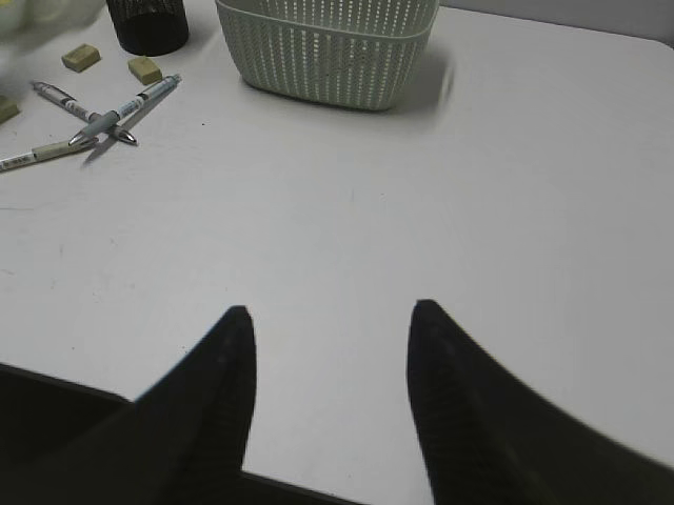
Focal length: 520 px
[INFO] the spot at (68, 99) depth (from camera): 509 millimeters
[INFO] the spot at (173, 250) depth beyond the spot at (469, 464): 336 millimeters
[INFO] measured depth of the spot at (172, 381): 84 millimeters
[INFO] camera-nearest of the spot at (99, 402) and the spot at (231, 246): The spot at (99, 402)
